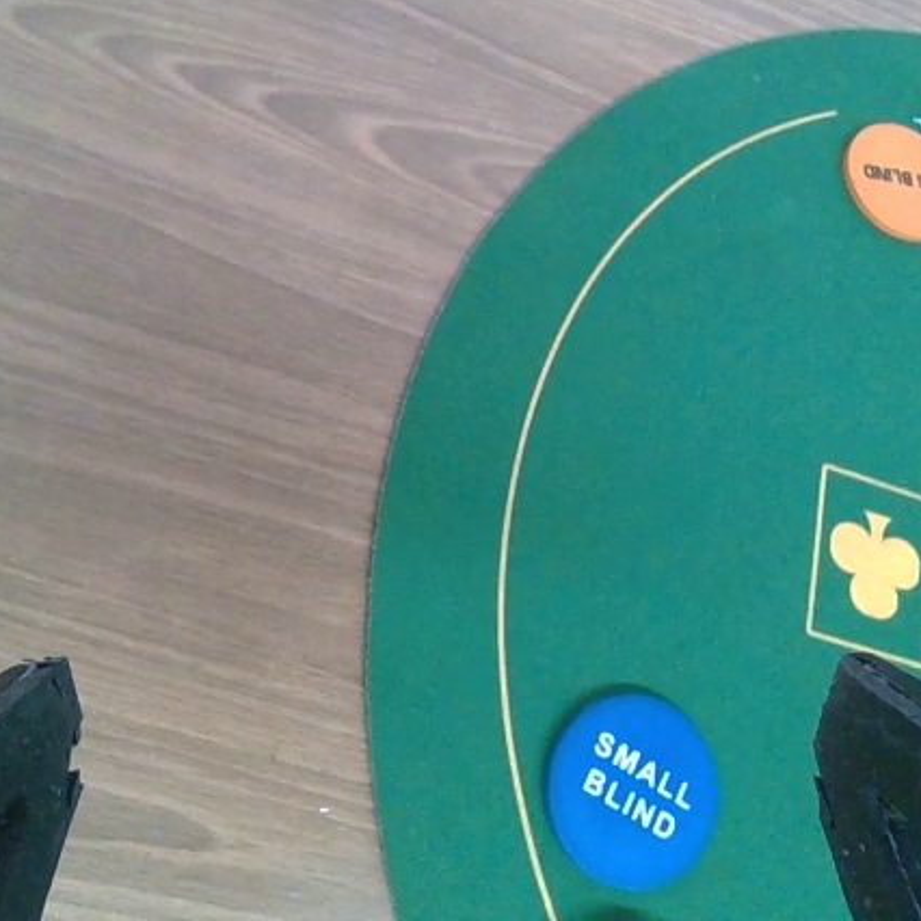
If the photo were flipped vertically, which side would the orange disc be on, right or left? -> Right
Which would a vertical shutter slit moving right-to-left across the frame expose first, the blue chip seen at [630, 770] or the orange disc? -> The orange disc
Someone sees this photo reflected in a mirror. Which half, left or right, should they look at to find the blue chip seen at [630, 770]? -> Left
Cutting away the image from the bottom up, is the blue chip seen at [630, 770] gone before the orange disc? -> Yes
